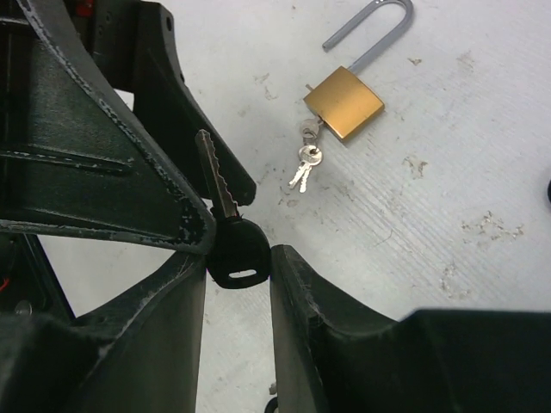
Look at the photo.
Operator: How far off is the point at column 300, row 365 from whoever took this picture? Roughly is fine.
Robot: 3 in
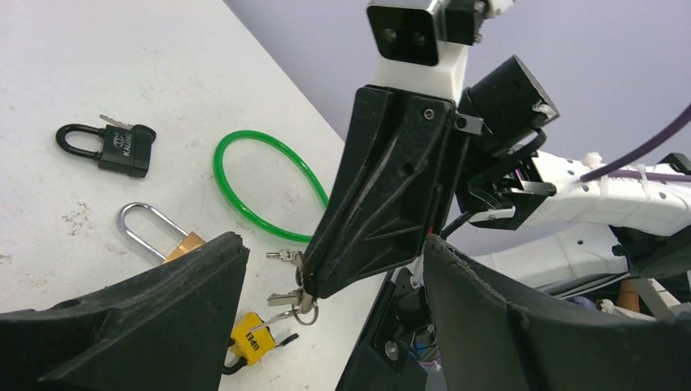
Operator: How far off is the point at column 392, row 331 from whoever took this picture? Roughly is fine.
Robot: 22 in
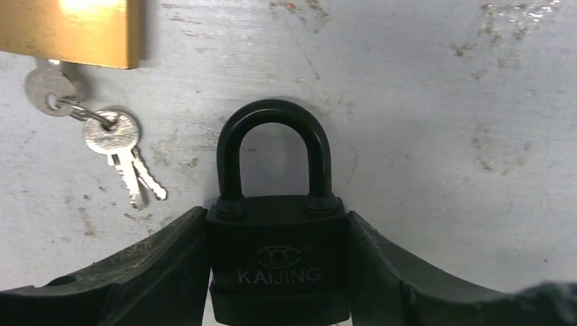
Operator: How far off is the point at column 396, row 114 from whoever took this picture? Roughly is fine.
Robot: 5 in
